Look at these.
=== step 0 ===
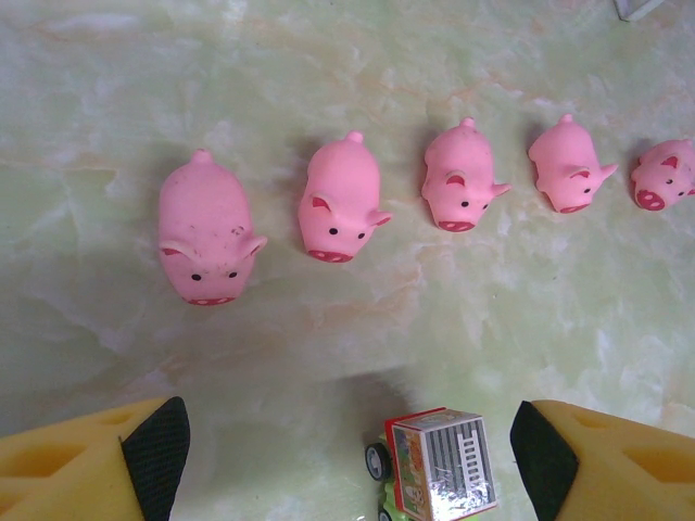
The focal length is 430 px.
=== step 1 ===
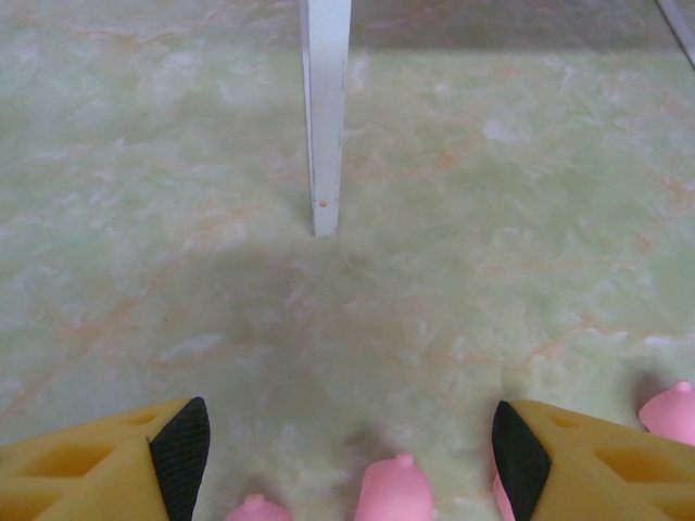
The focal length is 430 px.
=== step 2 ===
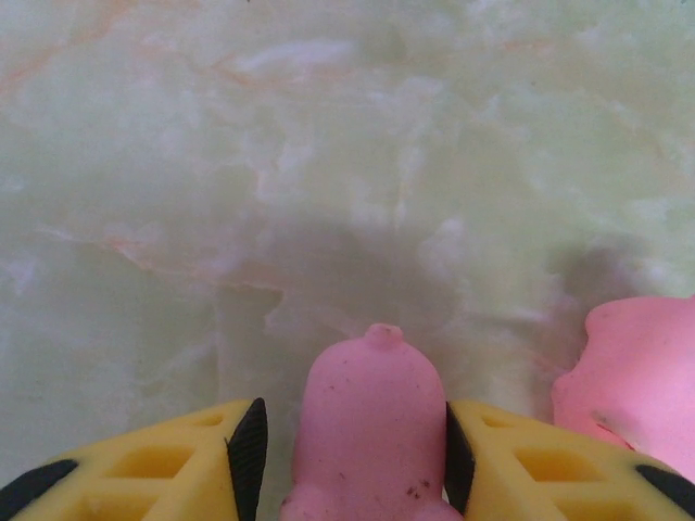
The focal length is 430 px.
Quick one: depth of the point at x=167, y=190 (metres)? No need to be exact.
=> about 0.10 metres
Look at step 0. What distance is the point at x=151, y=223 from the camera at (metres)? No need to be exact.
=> about 0.15 metres
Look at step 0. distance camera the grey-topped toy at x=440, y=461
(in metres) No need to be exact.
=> about 0.13 metres
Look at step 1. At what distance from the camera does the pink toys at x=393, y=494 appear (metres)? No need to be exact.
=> about 0.16 metres
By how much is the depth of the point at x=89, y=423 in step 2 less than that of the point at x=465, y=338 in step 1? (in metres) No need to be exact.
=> 0.11 metres
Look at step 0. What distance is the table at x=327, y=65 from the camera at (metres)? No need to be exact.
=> about 0.20 metres
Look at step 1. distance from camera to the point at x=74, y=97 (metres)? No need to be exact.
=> about 0.26 metres
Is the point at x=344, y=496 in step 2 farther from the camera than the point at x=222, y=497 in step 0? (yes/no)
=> no
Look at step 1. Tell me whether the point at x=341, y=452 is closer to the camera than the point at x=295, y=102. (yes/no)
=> yes
